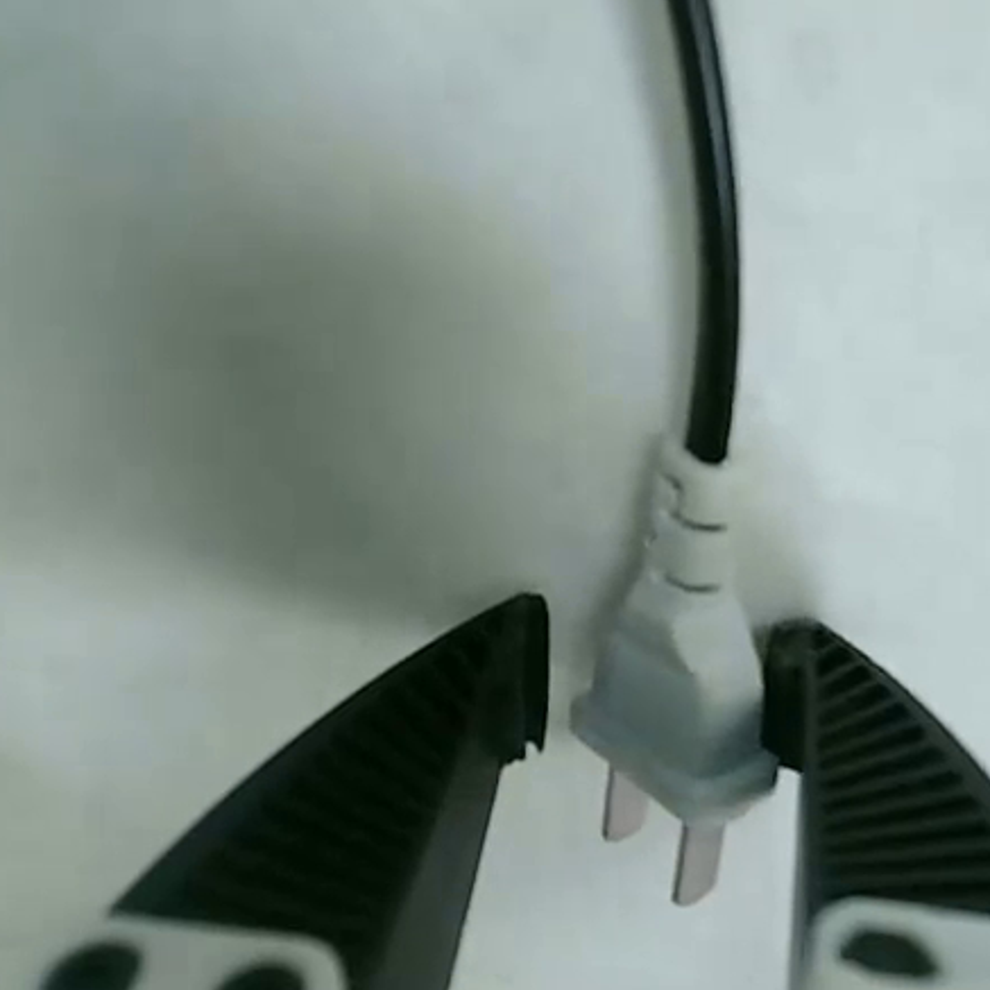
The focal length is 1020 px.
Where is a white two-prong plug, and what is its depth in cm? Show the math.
Location: (669, 712)
Edges: (592, 687), (758, 660)
Apparent size = sqrt((758 - 592)^2 + (687 - 660)^2) = 168 px
True size ≈ 2.2 cm
Distance from the camera = focal length * true size / apparent size = 1020 * 2.2 / 168 = 13.4 cm
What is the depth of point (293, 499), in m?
0.122
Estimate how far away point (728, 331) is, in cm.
10.6
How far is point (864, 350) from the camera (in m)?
0.107
